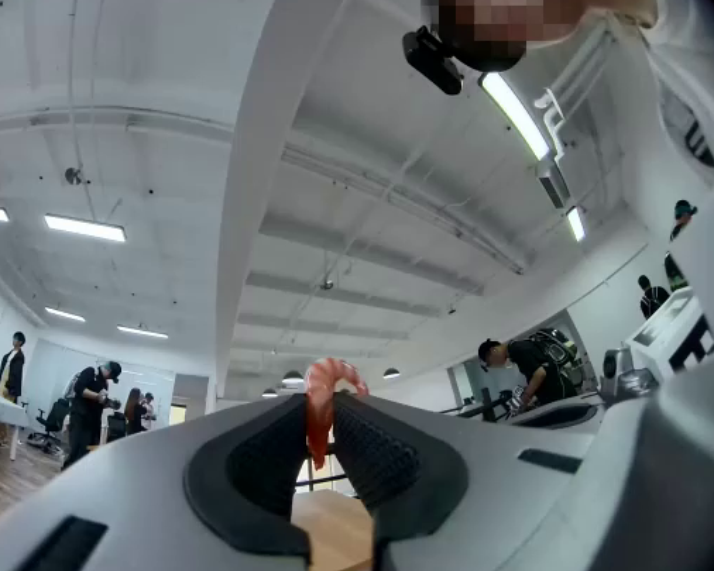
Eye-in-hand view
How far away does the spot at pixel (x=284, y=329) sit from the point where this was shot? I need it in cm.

Estimated at 550.6cm.

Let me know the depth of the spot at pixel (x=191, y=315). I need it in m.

Looks like 4.506m.

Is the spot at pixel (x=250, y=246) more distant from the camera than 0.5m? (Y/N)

Y

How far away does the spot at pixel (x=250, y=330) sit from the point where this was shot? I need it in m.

It's roughly 5.435m from the lens.

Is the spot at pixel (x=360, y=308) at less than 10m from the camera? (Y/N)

Y

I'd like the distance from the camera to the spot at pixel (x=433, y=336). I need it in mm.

Roughly 7119mm.

